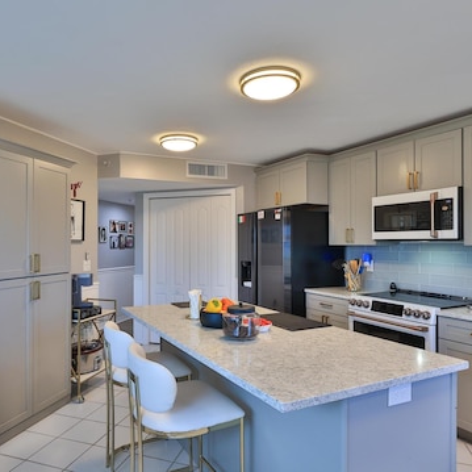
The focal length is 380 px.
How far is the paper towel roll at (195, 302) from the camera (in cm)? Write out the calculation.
Endpoints: (195, 288), (196, 320)
Real span ≈ 19.7 cm
Apparent span = √((196 − 195)² + (320 − 288)²) = 32 px
Depth = focal length × real span / apparent span = 380 × 19.7 / 32 = 233.9 cm
